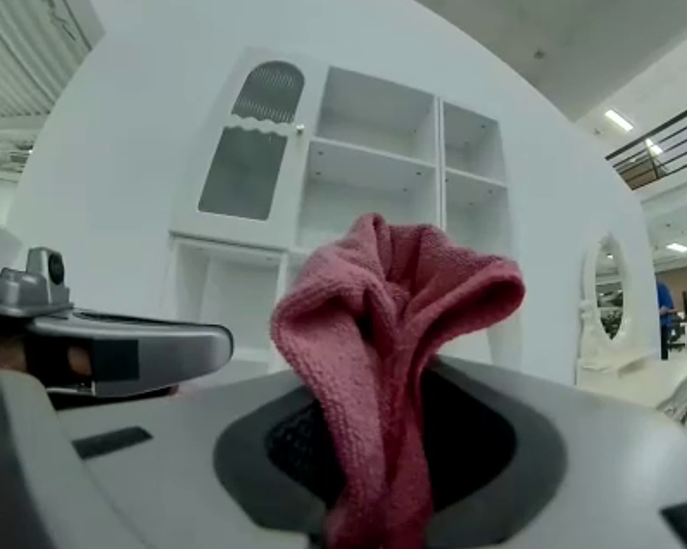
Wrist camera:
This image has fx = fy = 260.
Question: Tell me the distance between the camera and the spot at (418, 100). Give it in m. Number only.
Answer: 0.769

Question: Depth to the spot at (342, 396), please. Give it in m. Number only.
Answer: 0.079

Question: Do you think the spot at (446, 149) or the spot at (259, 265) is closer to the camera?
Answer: spot at (259, 265)

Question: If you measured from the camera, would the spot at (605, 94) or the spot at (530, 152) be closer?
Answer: spot at (530, 152)

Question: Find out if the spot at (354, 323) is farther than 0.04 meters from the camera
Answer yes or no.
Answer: Yes.

